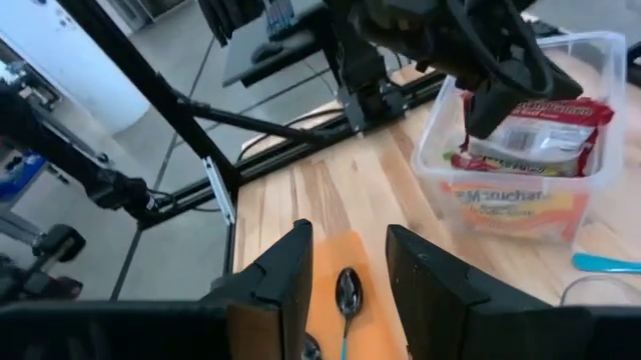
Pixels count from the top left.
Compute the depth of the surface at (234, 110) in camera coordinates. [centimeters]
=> 319.1 cm.
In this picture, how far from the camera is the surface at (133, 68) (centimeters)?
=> 56.3 cm.
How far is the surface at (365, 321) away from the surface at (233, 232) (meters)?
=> 0.345 m.
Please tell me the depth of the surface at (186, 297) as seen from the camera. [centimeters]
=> 183.3 cm.
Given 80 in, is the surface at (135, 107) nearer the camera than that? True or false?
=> False.
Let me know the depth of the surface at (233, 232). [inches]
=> 26.3 in.
